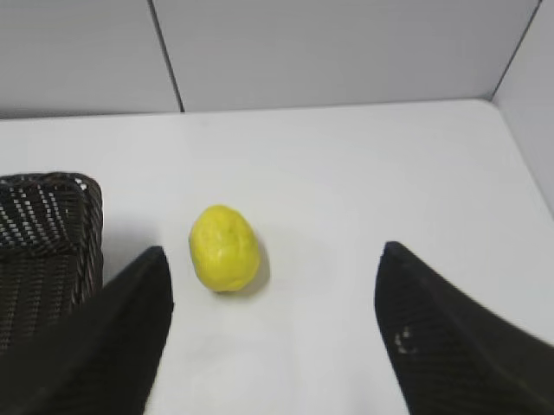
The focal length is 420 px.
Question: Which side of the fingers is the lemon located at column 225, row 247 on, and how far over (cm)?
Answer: Looks like 3.8 centimeters to the left.

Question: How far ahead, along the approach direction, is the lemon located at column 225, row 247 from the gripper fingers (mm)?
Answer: Something like 207 millimeters.

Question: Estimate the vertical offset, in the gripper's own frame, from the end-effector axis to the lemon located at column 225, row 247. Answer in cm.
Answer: Go 11.7 centimeters down.

